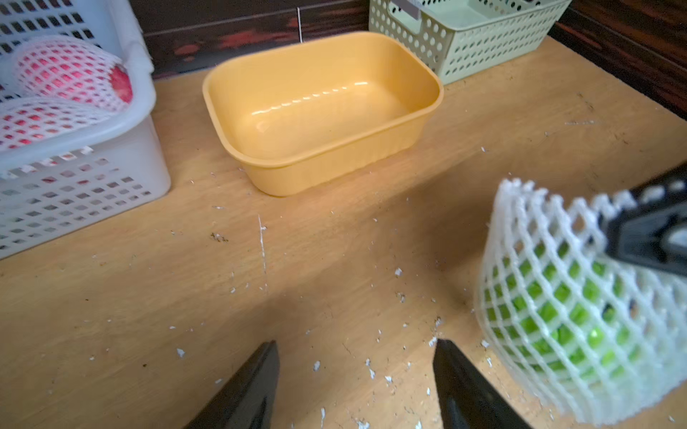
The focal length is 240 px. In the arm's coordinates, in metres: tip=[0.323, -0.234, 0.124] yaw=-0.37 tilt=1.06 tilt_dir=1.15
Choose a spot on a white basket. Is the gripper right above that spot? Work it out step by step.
White basket: at (72, 179)
Where the gripper would land: (340, 370)
Error right in the picture ≈ -0.203 m
Error up in the picture ≈ 0.110 m
Picture right, in the arm's axes = (cos(yaw), sin(yaw)) = (cos(-0.37), sin(-0.37)) = (0.932, -0.362)
Picture up, in the arm's axes = (-sin(yaw), cos(yaw)) = (0.362, 0.932)
Move = error right × picture right + error up × picture up = -0.203 × (0.932, -0.362) + 0.110 × (0.362, 0.932) = (-0.149, 0.176) m
Goal = tip + move = (0.323, -0.234) + (-0.149, 0.176) = (0.174, -0.058) m
Distance to move = √((-0.149)² + 0.176²) = 0.231 m
Lined up (within 0.02 m)? 0.231 ≥ 0.02, so no
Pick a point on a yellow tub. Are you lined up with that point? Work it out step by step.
Yellow tub: at (316, 108)
Where the gripper would land: (340, 370)
Error right in the picture ≈ -0.041 m
Error up in the picture ≈ 0.285 m
Picture right, in the arm's axes = (cos(yaw), sin(yaw)) = (cos(-0.37), sin(-0.37)) = (0.932, -0.362)
Picture up, in the arm's axes = (-sin(yaw), cos(yaw)) = (0.362, 0.932)
Move = error right × picture right + error up × picture up = -0.041 × (0.932, -0.362) + 0.285 × (0.362, 0.932) = (0.065, 0.280) m
Goal = tip + move = (0.323, -0.234) + (0.065, 0.280) = (0.388, 0.046) m
Distance to move = √(0.065² + 0.280²) = 0.287 m
Lined up (within 0.02 m)? 0.287 ≥ 0.02, so no
